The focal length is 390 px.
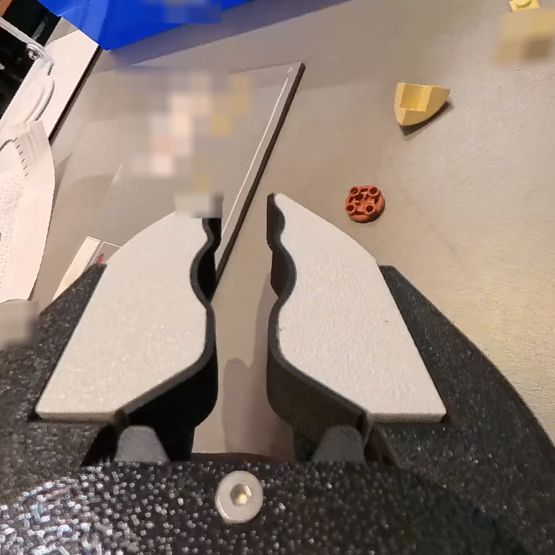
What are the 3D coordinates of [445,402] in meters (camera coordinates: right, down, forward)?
(0.027, 0.020, 0.070)

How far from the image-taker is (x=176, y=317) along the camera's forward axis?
8.0cm

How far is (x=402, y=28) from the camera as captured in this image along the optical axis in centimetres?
18.1

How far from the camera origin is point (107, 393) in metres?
0.07

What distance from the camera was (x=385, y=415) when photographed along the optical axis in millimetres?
67

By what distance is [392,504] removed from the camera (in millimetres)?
54

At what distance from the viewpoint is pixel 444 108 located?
15.8cm

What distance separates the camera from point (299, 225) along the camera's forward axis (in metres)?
0.11

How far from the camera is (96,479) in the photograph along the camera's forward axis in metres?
0.05

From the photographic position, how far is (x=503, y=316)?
12.8 cm

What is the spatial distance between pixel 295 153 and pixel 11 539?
17.5 cm

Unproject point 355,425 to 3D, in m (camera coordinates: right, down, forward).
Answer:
(0.012, 0.023, 0.068)

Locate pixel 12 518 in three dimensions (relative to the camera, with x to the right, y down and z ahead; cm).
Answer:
(-3.2, 2.8, 4.8)
